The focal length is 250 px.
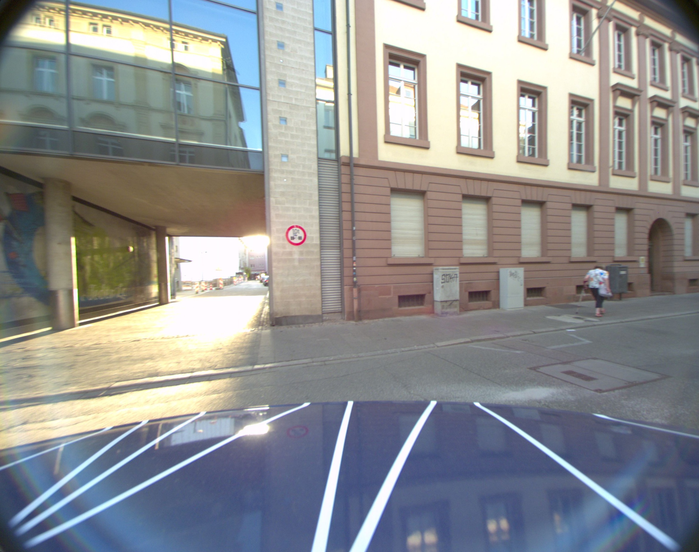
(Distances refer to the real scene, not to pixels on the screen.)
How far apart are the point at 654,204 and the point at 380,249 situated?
14037mm

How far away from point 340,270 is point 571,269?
9500 millimetres

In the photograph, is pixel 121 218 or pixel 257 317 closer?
pixel 257 317

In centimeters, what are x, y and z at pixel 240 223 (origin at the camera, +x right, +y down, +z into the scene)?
(-563, -283, 1252)

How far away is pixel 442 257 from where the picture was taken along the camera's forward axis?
7.99 m

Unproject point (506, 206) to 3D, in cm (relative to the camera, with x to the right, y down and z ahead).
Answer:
(557, -256, 877)

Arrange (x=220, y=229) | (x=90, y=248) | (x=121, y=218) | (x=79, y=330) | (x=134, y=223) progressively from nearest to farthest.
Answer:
(x=79, y=330), (x=90, y=248), (x=121, y=218), (x=134, y=223), (x=220, y=229)

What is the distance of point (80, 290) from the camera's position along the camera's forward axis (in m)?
8.46

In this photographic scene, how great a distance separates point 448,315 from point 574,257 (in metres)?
6.66

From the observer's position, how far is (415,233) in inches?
312

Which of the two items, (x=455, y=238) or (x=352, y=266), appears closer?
(x=352, y=266)

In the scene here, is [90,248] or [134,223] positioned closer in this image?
[90,248]

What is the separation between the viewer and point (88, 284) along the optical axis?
878 cm

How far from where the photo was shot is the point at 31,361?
4857 mm

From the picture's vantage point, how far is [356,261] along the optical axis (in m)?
7.13

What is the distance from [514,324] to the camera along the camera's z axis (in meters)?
7.11

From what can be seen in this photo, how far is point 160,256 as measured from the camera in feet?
43.2

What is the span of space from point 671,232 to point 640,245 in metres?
2.71

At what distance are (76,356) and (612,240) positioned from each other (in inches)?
712

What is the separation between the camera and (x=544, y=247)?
9643 millimetres

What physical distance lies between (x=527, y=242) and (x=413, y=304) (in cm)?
547

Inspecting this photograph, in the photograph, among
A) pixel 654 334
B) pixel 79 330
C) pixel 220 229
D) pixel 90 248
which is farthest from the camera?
pixel 220 229

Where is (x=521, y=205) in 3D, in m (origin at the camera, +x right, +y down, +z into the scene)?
(6.25, -2.69, 8.98)
